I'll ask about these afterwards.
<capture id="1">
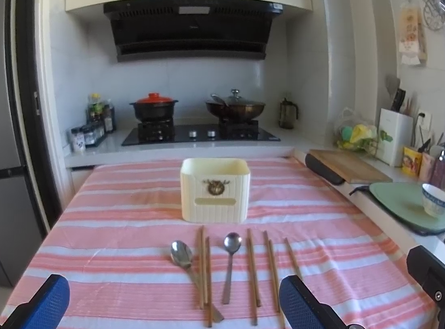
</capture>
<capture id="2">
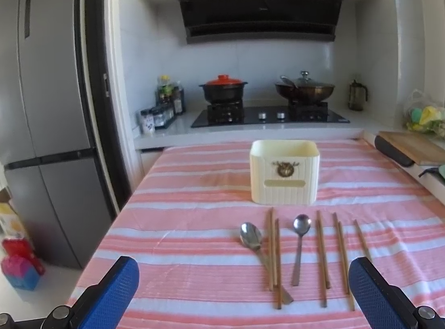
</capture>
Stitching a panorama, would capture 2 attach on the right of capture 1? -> no
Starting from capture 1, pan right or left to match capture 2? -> left
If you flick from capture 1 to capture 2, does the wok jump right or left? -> right
